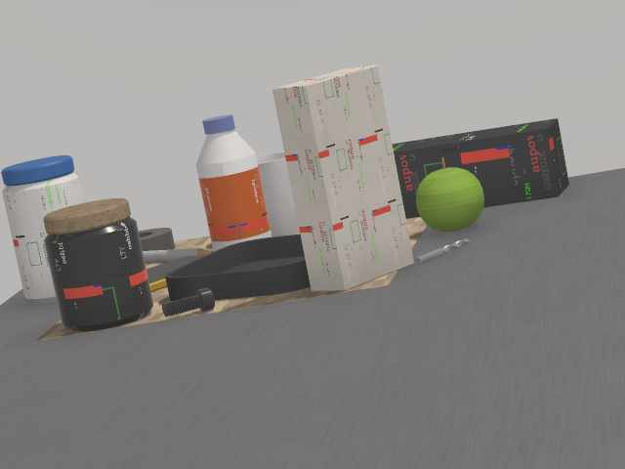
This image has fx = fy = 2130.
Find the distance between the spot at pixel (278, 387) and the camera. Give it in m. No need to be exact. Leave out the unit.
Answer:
1.4
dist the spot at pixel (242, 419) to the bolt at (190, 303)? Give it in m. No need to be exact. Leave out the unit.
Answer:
0.4
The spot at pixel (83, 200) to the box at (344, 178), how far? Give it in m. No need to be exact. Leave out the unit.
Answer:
0.3
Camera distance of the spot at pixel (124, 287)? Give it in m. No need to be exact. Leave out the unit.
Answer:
1.8
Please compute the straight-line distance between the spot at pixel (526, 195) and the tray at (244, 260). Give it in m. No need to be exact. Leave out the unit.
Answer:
0.3
